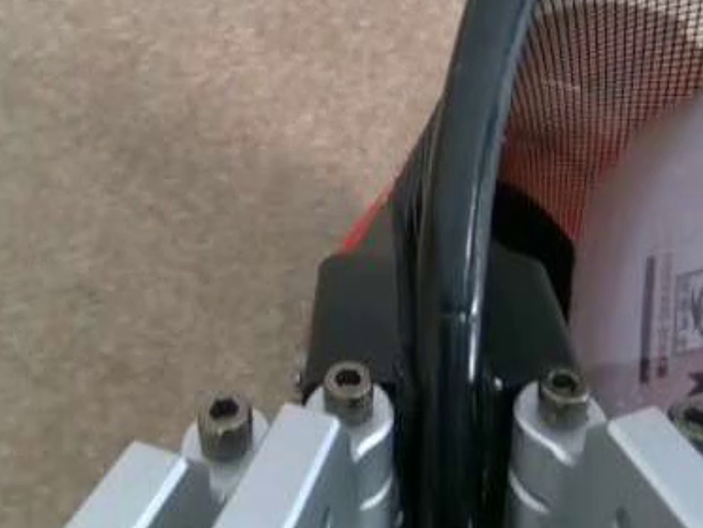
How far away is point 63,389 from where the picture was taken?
0.347 meters

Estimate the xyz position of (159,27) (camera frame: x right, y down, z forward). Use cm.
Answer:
(-11.5, -10.7, 37.0)

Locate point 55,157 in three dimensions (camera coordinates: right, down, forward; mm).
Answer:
(-167, -45, 350)

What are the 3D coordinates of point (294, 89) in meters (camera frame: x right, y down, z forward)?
(-0.036, -0.084, 0.397)

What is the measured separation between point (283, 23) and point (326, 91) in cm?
4.3

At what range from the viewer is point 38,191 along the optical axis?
1.139ft

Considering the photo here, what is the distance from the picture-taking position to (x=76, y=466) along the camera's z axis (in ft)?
1.139

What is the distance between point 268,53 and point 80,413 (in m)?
0.195

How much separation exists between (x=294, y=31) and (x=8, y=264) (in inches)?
7.77

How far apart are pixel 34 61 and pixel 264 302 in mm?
166

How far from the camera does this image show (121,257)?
14.16 inches

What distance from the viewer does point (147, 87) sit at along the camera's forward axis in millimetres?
368

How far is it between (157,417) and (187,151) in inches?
4.69

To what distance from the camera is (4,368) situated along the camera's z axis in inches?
13.34

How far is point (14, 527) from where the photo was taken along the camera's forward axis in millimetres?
337

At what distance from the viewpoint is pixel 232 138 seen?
0.382m

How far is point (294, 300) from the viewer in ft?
1.282

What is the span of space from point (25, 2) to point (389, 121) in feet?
0.735
